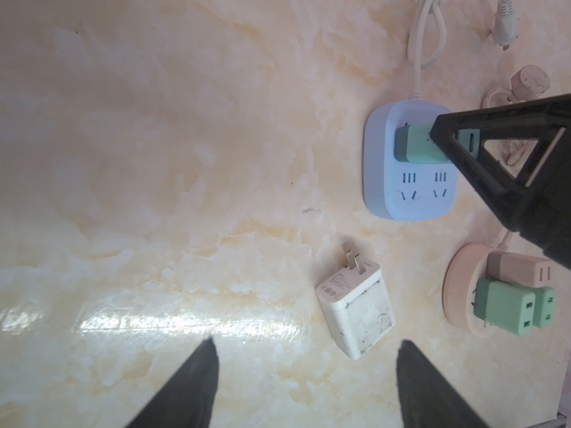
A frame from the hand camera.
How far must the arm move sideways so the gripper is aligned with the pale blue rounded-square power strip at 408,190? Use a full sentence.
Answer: To line the gripper up with the pale blue rounded-square power strip at 408,190, it needs to move 8.8 cm right.
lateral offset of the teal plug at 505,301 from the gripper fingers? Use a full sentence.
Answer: Lining my fingers up with the teal plug at 505,301 takes a sideways move of 20.3 cm right.
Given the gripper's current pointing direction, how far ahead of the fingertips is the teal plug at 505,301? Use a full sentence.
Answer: To be level with the teal plug at 505,301, the gripper must still advance 14.0 cm.
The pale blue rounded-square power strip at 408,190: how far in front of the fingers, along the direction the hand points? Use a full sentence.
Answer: To be level with the pale blue rounded-square power strip at 408,190, the gripper must still advance 15.0 cm.
